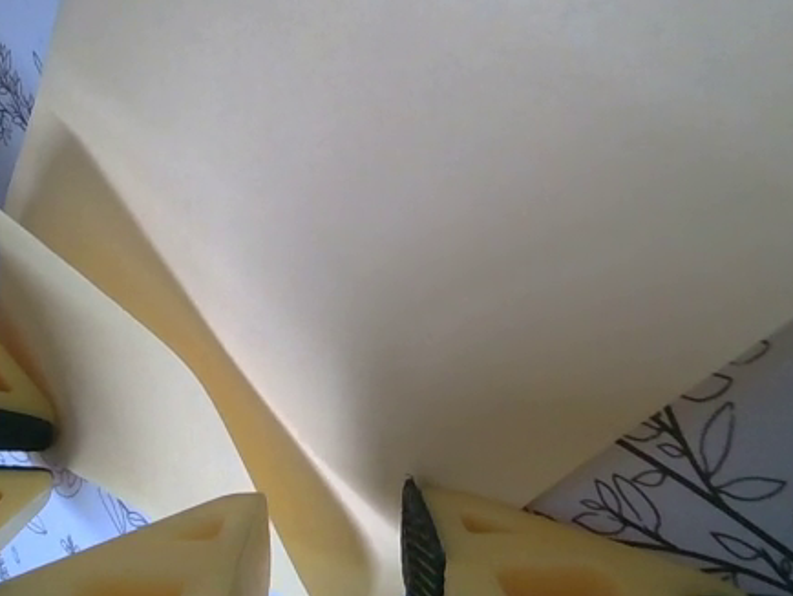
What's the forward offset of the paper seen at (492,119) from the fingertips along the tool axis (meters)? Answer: 0.005 m
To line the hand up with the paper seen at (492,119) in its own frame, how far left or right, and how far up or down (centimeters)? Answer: 1.6 cm to the right and 5.2 cm up
